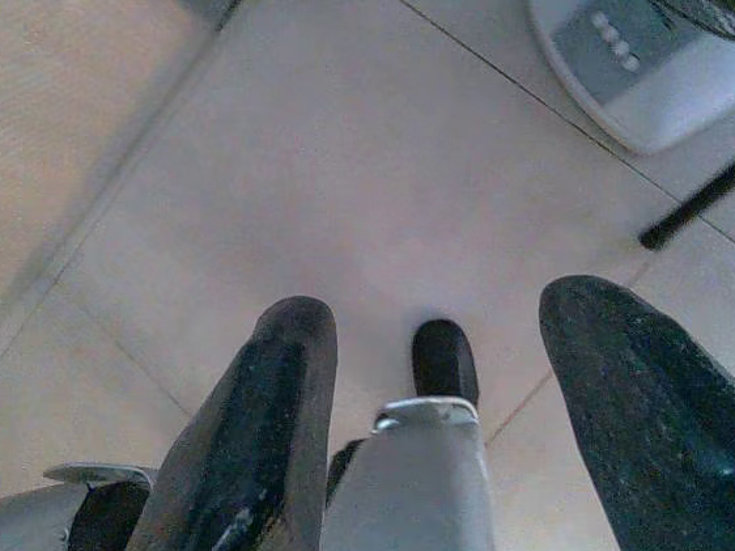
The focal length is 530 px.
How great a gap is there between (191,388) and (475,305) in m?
0.386

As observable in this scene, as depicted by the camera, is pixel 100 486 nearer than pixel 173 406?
Yes

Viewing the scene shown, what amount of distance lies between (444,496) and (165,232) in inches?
24.23

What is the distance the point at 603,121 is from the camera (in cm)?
57.2

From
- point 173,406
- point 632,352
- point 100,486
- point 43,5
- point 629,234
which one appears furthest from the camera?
point 173,406

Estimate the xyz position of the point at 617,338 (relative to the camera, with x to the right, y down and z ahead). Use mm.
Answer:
(36, 9, 75)

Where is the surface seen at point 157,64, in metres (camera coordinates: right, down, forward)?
(-0.249, -0.250, 0.624)

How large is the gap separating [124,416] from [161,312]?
0.155 meters

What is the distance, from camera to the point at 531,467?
0.611 m

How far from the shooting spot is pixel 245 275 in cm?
67.9

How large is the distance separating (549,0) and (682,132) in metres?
0.203

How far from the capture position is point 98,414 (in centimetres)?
72.8

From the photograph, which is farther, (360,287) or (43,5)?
(360,287)

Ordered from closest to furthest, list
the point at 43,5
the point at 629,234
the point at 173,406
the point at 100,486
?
the point at 100,486, the point at 43,5, the point at 629,234, the point at 173,406

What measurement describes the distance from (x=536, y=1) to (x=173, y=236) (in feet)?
1.730

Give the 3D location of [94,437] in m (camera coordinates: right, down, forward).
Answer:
(-0.379, 0.225, 0.731)

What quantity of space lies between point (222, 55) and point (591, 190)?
0.484 m

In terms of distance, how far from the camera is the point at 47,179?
0.620 metres

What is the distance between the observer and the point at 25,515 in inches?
12.89

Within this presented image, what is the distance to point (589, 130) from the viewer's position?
0.595 m

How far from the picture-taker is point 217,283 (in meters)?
0.687

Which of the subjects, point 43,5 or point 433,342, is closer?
point 43,5

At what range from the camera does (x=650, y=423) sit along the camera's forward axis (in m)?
0.064
